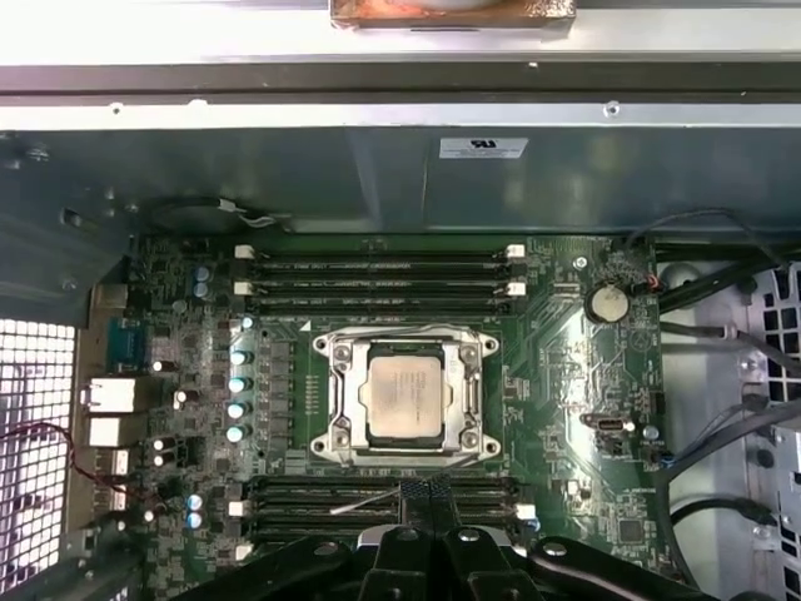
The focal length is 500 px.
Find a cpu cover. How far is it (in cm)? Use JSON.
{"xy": [407, 342], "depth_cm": 27.3}
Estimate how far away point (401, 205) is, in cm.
23.9
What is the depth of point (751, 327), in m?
0.29
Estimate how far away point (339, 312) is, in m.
0.28
